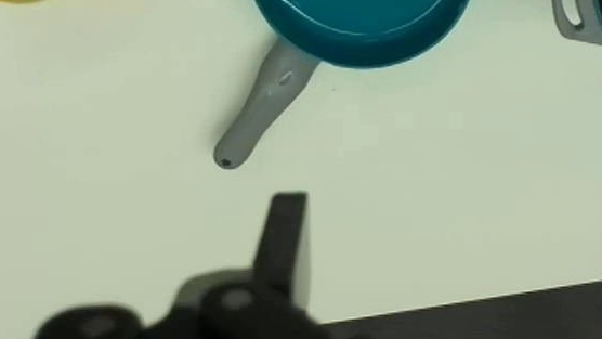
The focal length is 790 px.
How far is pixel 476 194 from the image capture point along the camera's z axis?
1.663 ft

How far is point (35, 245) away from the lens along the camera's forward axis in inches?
22.04

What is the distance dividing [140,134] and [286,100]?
0.338 ft

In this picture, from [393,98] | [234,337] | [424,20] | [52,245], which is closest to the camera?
[234,337]

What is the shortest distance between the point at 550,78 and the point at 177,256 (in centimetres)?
27.6

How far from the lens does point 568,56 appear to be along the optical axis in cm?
44.2

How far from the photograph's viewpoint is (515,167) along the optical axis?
19.37 inches

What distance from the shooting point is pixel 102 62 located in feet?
1.537

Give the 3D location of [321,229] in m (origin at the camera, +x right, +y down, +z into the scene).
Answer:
(0.014, 0.039, 0.533)

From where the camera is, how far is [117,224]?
0.543 meters

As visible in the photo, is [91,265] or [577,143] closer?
[577,143]

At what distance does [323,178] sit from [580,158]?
0.162m

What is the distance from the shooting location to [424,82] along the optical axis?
1.508ft

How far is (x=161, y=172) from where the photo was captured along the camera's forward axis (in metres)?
0.514

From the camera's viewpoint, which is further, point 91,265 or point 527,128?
point 91,265

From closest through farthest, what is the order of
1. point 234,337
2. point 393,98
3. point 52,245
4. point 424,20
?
point 234,337 → point 424,20 → point 393,98 → point 52,245

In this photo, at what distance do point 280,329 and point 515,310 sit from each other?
0.806 meters

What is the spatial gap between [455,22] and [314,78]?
9.6 cm

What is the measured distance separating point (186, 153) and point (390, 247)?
0.493 feet

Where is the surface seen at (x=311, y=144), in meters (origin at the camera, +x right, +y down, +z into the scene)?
(0.007, -0.016, 0.492)

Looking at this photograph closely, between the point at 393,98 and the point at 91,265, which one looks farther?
the point at 91,265

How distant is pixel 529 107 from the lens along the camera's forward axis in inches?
18.30

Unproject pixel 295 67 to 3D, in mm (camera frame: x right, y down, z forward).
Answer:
(-3, -56, 437)
